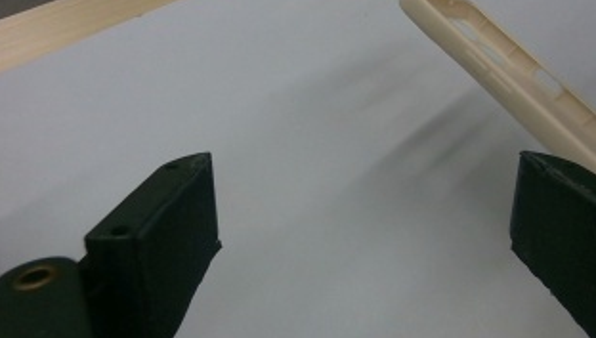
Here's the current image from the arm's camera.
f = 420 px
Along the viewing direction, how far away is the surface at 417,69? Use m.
Approximately 0.322 m
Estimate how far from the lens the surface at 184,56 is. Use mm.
Approximately 327 mm
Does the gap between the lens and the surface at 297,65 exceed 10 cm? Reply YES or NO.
YES
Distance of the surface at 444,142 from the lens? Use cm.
Approximately 28.3 cm
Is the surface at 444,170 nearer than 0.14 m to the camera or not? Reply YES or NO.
NO
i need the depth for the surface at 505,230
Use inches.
Approximately 9.7 in
